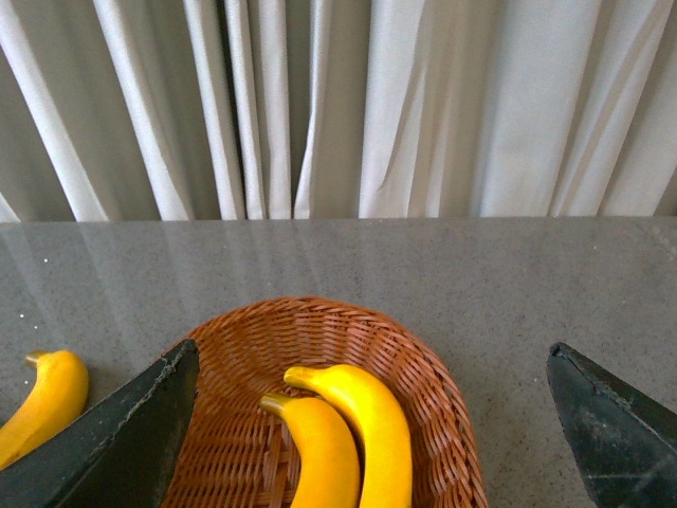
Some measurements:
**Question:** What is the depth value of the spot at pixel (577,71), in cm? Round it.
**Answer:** 50 centimeters

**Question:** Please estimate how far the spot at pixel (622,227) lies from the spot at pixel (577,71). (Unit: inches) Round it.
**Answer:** 10 inches

